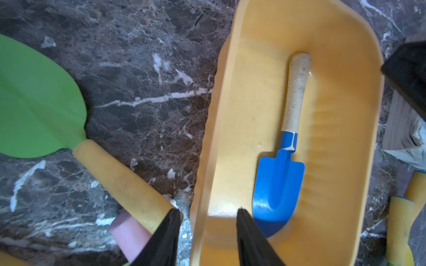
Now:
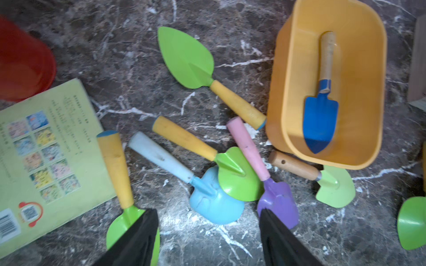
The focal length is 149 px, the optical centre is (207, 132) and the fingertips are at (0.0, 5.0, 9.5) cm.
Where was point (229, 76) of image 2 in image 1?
[127, 124]
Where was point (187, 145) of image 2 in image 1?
out of view
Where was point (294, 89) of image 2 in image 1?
[243, 143]
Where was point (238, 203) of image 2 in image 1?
out of view
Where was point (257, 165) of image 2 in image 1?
out of view
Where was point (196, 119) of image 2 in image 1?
[49, 214]
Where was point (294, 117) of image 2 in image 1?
[240, 186]
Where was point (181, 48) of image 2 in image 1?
out of view
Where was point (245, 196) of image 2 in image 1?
out of view
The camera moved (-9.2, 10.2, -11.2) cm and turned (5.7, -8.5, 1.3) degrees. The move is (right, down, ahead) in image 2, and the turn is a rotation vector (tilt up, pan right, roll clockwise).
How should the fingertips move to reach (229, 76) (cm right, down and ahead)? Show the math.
In image 1: (127, 124)
Lens distortion: small
With the camera's turn undone = (127, 124) rotated by (-5.7, 8.5, -1.3) degrees = (154, 140)
Shift in x = 154 - 229 = -75 px
Pixels from centre = 154 - 207 = -53 px
Depth = (focal length · move right - pixels from centre · move ahead) / shift = (149 · (-9.2) - (-53) · (-11.2)) / (-75) = (-1370.8 - 593.6) / (-75) = -1964.4 / (-75) = 26.2 cm
Right of the camera ≈ 3.8 cm
Down from the camera ≈ -9.2 cm
From the fingertips = (right, down, depth) - fingertips = (3.8, -9.2, 26.2) - (0.0, 5.0, 9.5) = (3.8, -14.2, 16.7) cm
If I closed now, would that point be between the fingertips? no
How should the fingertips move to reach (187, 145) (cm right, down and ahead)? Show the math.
In image 1: out of view, so can't triangulate
Depth by eye ≈ 21.8 cm
Right of the camera = (x - centre x) · depth / focal length = (187 - 207) · 21.8 / 149 = -2.9 cm
Down from the camera = (y - centre y) · depth / focal length = (145 - 132) · 21.8 / 149 = 1.9 cm
From the fingertips = (right, down, depth) - fingertips = (-2.9, 1.9, 21.8) - (0.0, 5.0, 9.5) = (-2.9, -3.1, 12.3) cm
If I closed now, would that point be between the fingertips? no
